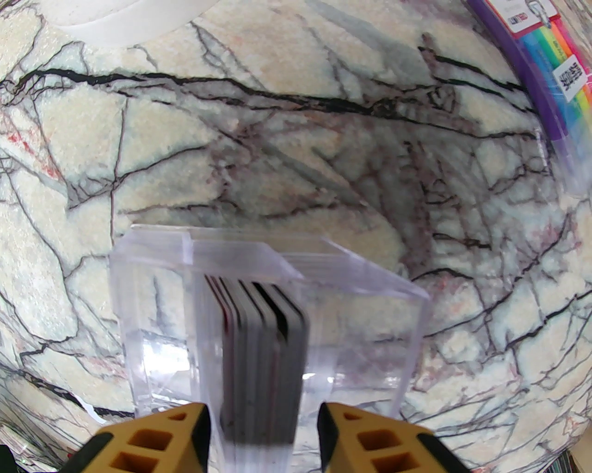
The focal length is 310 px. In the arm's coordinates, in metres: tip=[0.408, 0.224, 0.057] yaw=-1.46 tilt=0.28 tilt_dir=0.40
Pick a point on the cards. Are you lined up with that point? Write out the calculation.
Cards: pixel (264, 351)
Spot straight below the gripper: (274, 393)
Offset right in the picture ≈ -0.001 m
Offset up in the picture ≈ 0.025 m
Picture right, in the arm's axes = (cos(yaw), sin(yaw)) = (cos(-1.46), sin(-1.46)) = (0.111, -0.994)
Picture up, in the arm's axes = (-sin(yaw), cos(yaw)) = (0.994, 0.111)
Move = offset right * picture right + offset up * picture up = -0.001 * (0.111, -0.994) + 0.025 * (0.994, 0.111) = (0.025, 0.004) m
New position = tip + move = (0.408, 0.224) + (0.025, 0.004) = (0.433, 0.228) m
Length of the move = sqrt(0.025^2 + 0.004^2) = 0.025 m
Lined up (within 0.02 m)? 0.025 >= 0.02, so no
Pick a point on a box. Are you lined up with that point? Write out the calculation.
Box: pixel (152, 323)
Spot straight below the gripper: (274, 393)
Offset right in the picture ≈ -0.067 m
Offset up in the picture ≈ -0.007 m (as if seen from straight overhead; perspective puts the point's pixel above the landing spot)
Picture right, in the arm's axes = (cos(yaw), sin(yaw)) = (cos(-1.46), sin(-1.46)) = (0.111, -0.994)
Picture up, in the arm's axes = (-sin(yaw), cos(yaw)) = (0.994, 0.111)
Move = offset right * picture right + offset up * picture up = -0.067 * (0.111, -0.994) + (-0.007) * (0.994, 0.111) = (-0.014, 0.066) m
New position = tip + move = (0.408, 0.224) + (-0.014, 0.066) = (0.394, 0.290) m
Length of the move = sqrt((-0.014)^2 + 0.066^2) = 0.067 m
Lined up (within 0.02 m)? 0.067 >= 0.02, so no
